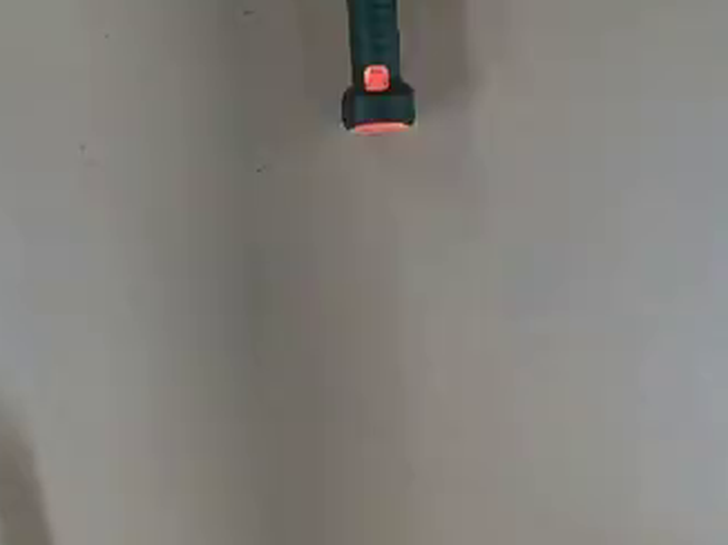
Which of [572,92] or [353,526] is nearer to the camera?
[572,92]

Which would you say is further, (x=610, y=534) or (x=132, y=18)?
(x=610, y=534)

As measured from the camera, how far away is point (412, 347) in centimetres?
65.2

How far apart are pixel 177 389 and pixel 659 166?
39.3cm

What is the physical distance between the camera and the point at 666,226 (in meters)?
0.630

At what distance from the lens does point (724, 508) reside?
0.667 meters

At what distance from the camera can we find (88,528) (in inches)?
27.07

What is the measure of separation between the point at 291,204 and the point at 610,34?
253mm

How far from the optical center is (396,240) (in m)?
0.638

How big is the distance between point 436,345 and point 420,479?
108 mm

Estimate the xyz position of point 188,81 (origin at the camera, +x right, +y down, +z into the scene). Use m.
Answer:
(-0.127, -0.138, 0.622)

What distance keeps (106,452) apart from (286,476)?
145mm

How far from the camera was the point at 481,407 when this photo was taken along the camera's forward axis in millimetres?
659

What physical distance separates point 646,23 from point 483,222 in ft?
0.575

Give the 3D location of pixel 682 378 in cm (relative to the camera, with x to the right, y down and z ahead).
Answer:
(23.5, 7.9, 65.0)

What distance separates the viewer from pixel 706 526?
67.0 cm

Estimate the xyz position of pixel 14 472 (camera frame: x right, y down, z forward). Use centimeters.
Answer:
(-28.2, 16.1, 68.1)

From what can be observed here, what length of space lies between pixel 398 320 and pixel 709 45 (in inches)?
11.37

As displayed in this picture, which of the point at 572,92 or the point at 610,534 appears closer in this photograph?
the point at 572,92

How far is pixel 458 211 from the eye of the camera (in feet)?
2.076

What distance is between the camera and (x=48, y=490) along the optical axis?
26.88 inches
